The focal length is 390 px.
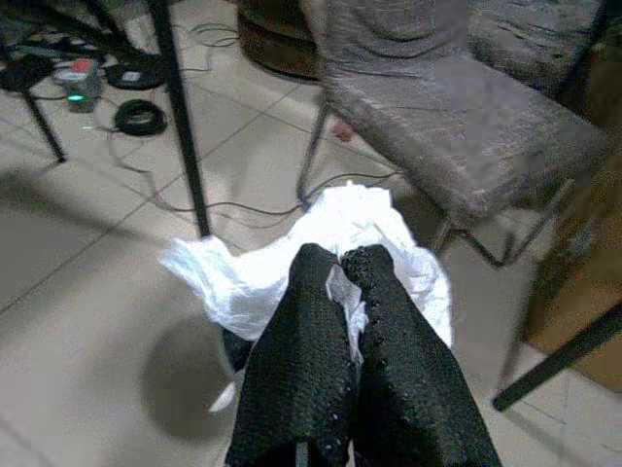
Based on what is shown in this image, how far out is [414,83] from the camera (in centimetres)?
76.0

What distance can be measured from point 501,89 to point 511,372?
576 mm

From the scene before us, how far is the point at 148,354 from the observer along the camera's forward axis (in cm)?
77.7

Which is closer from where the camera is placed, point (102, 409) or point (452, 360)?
point (452, 360)

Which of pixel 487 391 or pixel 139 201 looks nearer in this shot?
pixel 487 391

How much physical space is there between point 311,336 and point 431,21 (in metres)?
0.901

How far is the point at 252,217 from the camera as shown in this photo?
1.021 meters

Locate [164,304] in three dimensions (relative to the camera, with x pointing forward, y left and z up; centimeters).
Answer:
(84.7, 31.5, -16.0)

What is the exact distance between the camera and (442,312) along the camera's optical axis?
105 millimetres

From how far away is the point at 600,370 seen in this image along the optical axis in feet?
2.627

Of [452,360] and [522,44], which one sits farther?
[522,44]

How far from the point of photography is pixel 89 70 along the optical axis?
4.123 feet

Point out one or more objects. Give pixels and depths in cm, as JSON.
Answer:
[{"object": "crumpled white tissue", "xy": [346, 295], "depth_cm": 7.3}]

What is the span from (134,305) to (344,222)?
0.840 m

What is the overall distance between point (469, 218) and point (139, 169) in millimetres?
898

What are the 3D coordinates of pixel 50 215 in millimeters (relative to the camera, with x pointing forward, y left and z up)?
(965, 640, 35)

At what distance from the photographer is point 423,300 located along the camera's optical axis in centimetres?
10.1

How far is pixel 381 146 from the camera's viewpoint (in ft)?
2.234
